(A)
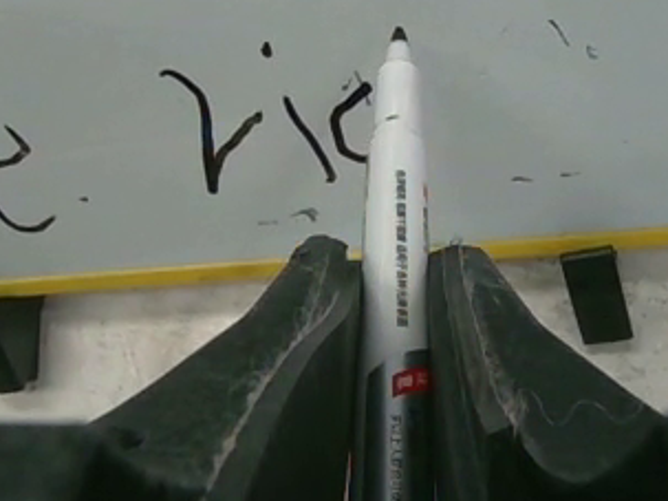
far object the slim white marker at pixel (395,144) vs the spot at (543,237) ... the spot at (543,237)
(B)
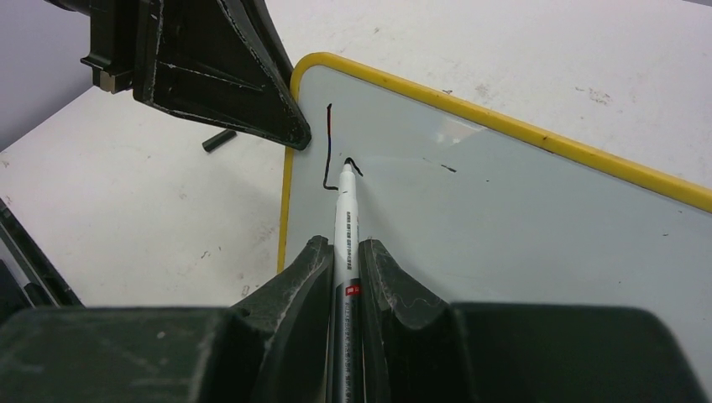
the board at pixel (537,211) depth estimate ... 148 millimetres
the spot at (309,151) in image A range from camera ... 221 millimetres
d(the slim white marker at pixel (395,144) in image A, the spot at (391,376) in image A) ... 48 millimetres
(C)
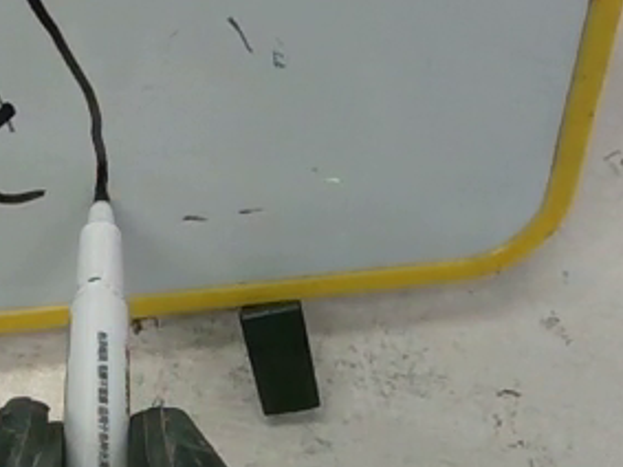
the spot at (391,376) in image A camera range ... 119 millimetres
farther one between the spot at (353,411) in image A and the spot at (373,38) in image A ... the spot at (373,38) in image A
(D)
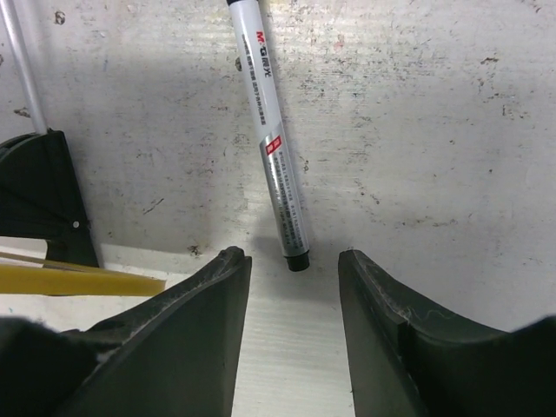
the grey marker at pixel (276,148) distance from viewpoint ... 139 millimetres
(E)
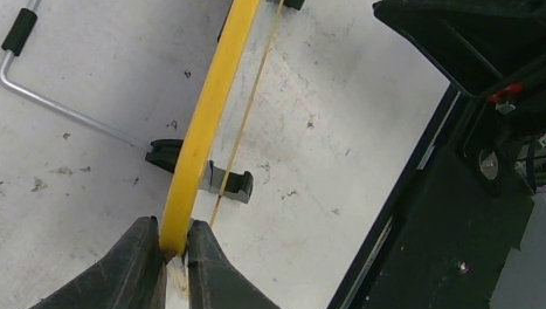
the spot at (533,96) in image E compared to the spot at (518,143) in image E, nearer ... the spot at (533,96) in image E
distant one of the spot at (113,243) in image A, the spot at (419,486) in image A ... the spot at (113,243) in image A
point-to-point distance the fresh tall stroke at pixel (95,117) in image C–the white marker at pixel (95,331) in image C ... 44 millimetres
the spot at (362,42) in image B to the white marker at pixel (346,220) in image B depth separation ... 346 millimetres
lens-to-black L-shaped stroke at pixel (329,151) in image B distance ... 194 millimetres
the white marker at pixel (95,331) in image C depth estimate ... 145 millimetres
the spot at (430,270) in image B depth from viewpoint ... 192 millimetres
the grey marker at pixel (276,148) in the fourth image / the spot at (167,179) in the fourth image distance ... 53 millimetres
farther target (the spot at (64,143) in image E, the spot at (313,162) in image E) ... the spot at (313,162) in image E
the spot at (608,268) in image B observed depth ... 142 millimetres
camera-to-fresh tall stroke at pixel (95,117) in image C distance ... 170 millimetres
